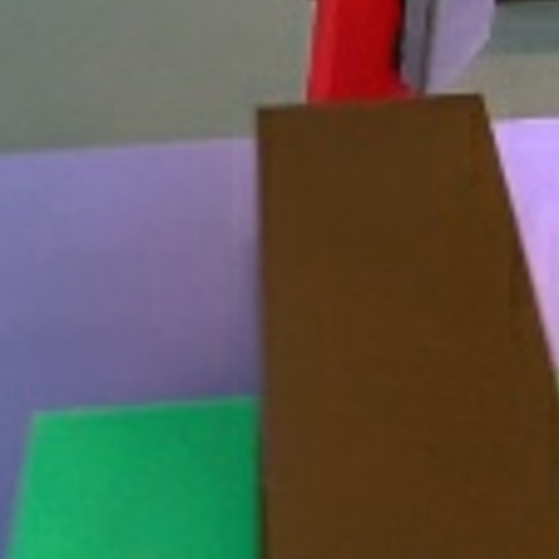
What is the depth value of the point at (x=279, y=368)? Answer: 82 millimeters from the camera.
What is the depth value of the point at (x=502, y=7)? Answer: 327 millimeters from the camera.
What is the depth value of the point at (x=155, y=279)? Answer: 190 millimeters from the camera.
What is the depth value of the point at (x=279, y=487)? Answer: 75 millimeters from the camera.
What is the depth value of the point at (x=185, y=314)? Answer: 185 millimeters from the camera.
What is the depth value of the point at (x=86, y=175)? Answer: 208 millimeters from the camera.
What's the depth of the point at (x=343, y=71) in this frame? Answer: Looks like 150 millimeters.
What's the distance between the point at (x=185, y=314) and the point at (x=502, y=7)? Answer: roughly 209 millimeters
